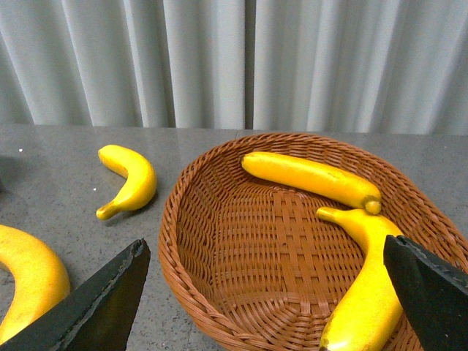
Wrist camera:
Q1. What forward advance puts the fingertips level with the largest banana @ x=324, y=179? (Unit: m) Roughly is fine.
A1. Roughly 0.24 m ahead of the tips.

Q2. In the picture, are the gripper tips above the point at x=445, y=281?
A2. Yep.

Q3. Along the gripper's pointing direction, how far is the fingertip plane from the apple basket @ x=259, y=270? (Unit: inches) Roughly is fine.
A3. I'd say 5 in.

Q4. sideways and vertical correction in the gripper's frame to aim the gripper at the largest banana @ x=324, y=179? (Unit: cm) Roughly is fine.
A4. It's 10 cm right and 11 cm down in the gripper's frame.

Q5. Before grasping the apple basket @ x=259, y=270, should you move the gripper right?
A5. Yep

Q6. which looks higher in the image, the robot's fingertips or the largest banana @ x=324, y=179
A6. In the image, the largest banana @ x=324, y=179 appears higher than the robot's fingertips.

